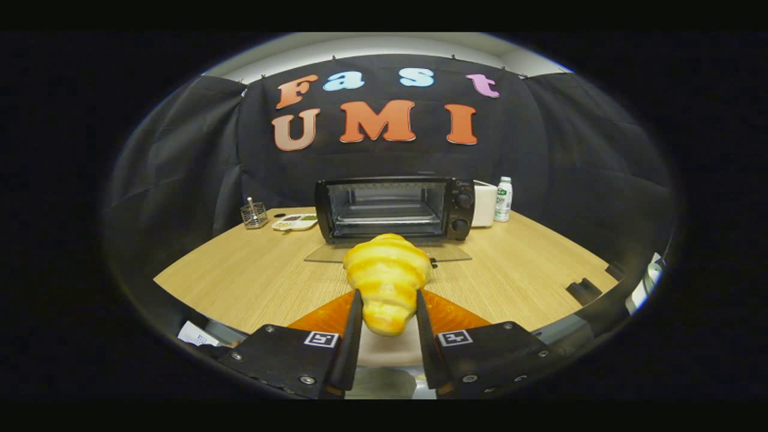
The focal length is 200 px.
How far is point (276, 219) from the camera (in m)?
0.680
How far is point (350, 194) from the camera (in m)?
0.615
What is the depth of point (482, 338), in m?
0.065
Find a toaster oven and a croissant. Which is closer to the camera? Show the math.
Toaster oven: pixel (396, 208), depth ≈ 53.6 cm
Croissant: pixel (387, 282), depth ≈ 13.5 cm
Depths: 13.5 < 53.6
Answer: croissant
